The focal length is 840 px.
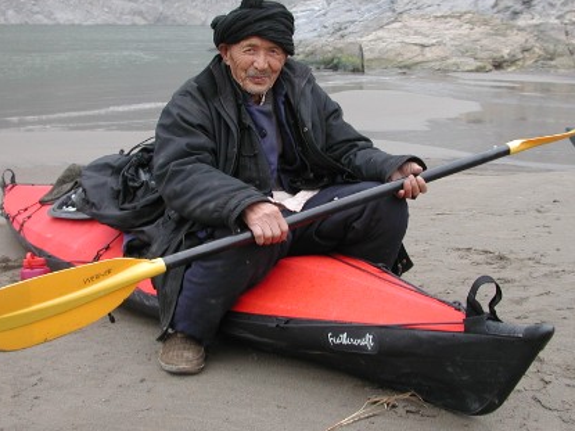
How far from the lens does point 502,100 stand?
1278 centimetres

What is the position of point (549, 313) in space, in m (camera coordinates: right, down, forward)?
(1.08, 0.40, 3.44)

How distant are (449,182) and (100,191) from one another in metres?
3.41

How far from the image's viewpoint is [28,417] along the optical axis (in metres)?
2.69

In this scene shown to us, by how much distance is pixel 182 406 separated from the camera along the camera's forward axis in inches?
109

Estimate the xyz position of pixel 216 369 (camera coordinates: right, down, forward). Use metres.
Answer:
(-0.26, 0.56, 3.04)

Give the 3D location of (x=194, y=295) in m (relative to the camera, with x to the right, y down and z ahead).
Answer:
(-0.33, 0.29, 3.01)

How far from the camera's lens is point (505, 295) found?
12.0ft

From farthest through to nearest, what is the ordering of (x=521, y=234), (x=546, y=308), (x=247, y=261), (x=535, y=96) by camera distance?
(x=535, y=96) → (x=521, y=234) → (x=546, y=308) → (x=247, y=261)

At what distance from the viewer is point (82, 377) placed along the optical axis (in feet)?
9.82

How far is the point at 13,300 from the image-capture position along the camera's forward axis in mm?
2587

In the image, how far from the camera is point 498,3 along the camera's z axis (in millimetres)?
22513

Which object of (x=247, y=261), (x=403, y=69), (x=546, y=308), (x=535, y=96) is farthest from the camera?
(x=403, y=69)

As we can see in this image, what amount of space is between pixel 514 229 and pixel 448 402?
2.37m

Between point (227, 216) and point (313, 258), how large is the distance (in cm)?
50

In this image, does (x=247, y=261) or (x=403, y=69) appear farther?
(x=403, y=69)

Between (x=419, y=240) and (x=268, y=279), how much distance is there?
5.68ft

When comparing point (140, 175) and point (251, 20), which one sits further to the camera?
point (140, 175)

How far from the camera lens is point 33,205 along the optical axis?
15.9ft

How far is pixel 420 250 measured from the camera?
4.46 meters

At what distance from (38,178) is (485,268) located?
4.36 m

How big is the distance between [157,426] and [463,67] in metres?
16.9

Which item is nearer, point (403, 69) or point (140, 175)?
point (140, 175)
